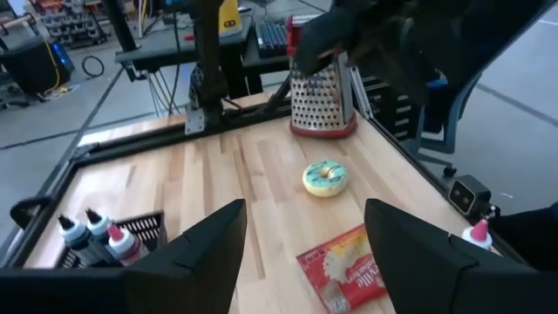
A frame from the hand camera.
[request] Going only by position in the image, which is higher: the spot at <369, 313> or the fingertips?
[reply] The fingertips.
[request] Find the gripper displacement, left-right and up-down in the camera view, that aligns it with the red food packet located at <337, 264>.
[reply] Right 6.6 centimetres, then down 21.2 centimetres.
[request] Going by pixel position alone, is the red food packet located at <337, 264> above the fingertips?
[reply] No.
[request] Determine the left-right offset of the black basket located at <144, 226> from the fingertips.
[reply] Left 24.1 centimetres.
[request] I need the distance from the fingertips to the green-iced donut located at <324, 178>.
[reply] About 40.9 centimetres.
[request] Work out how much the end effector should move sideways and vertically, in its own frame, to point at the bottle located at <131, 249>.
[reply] Left 21.4 centimetres, then down 18.8 centimetres.
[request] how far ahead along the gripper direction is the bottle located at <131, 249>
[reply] About 21.8 centimetres.
